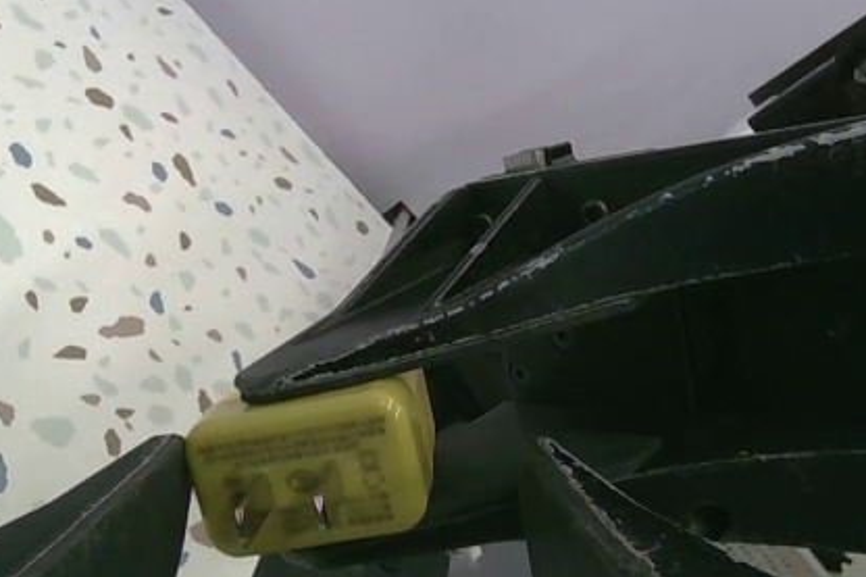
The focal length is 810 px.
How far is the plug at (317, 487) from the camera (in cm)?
14.8
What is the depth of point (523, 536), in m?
0.15
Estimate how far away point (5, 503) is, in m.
0.32
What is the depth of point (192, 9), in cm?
66.9
